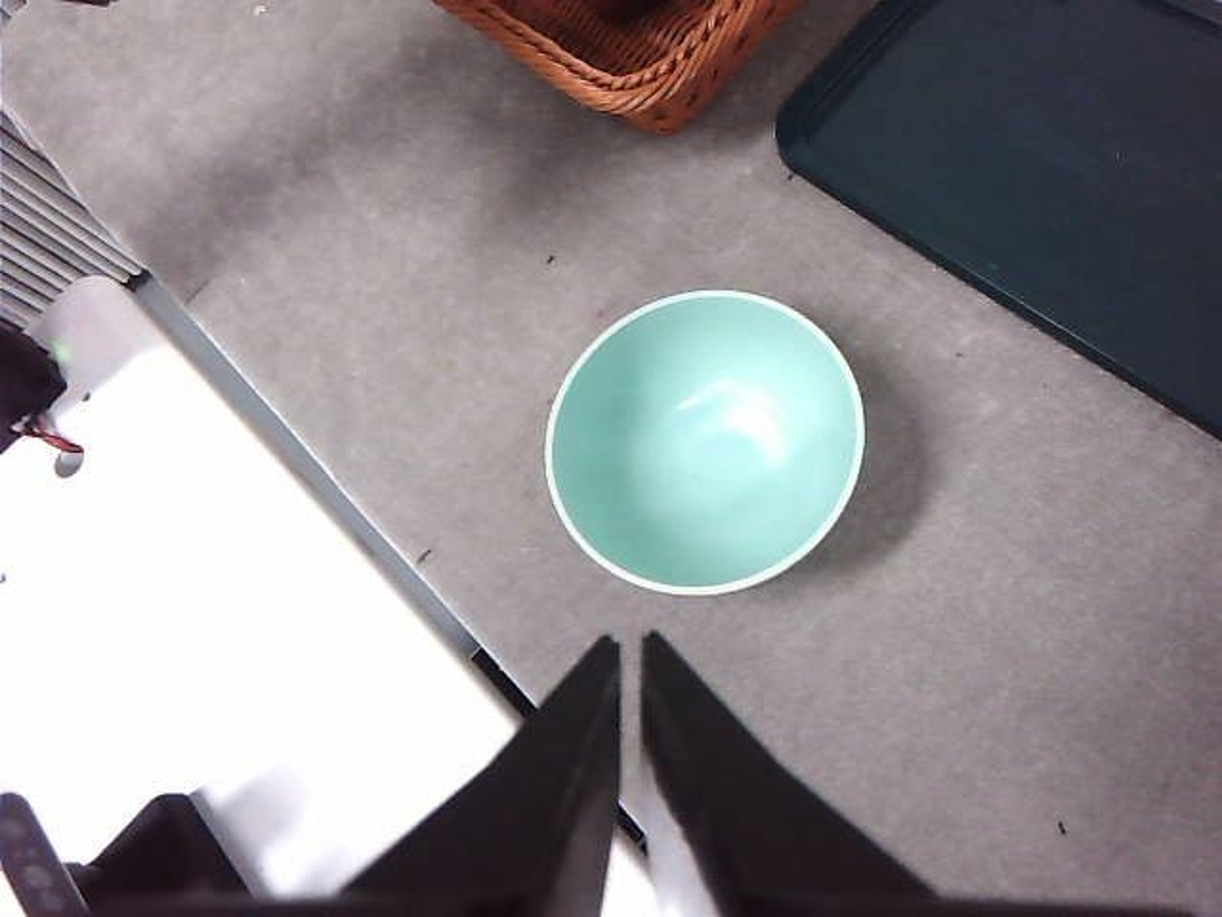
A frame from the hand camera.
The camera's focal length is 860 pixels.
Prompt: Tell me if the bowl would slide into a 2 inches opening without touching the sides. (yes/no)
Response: No

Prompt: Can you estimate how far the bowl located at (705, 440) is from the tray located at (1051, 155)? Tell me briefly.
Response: The distance is about 7.5 inches.

